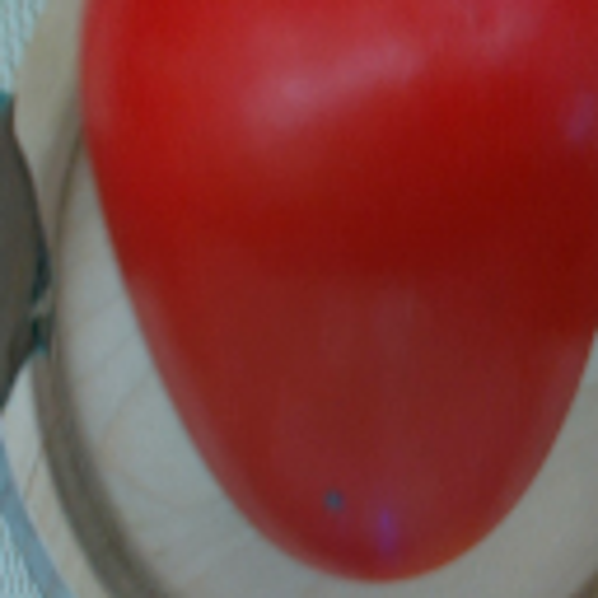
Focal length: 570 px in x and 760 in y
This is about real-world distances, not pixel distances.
- Now find how far the spot at pixel (91, 418) is from the spot at pixel (25, 404). Don't use digits.
- one centimetre
- Is the spot at pixel (133, 390) at less than 4.7 centimetres from the camera? (Y/N)
- N
- If I drew a straight line from the spot at pixel (161, 413) to the spot at pixel (221, 572), how long would it be? Don't use digits.
- three centimetres
